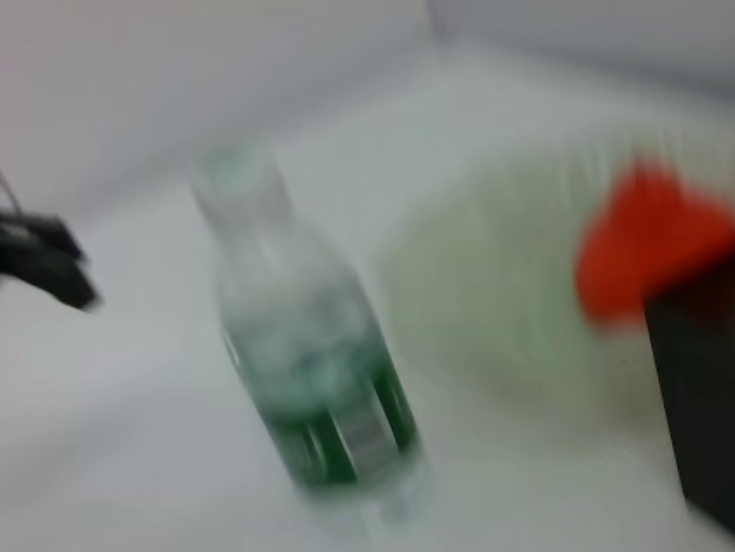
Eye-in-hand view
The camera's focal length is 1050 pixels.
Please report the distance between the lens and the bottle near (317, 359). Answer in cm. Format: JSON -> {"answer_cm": 39.3}
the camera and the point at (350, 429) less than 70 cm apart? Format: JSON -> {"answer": true}
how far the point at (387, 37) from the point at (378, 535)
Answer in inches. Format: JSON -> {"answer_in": 24.9}
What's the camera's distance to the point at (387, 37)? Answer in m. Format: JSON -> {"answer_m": 0.987}
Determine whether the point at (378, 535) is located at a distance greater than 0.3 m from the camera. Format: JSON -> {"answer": true}
